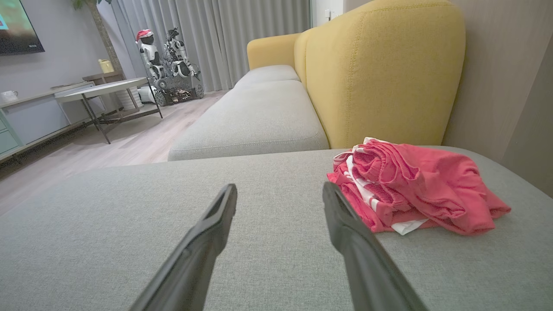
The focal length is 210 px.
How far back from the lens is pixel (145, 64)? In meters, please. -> Approx. 3.173 m
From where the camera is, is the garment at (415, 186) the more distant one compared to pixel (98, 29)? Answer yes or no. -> No
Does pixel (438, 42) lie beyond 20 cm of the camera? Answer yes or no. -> Yes
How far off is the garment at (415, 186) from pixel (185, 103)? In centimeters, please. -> Approx. 331.8 cm
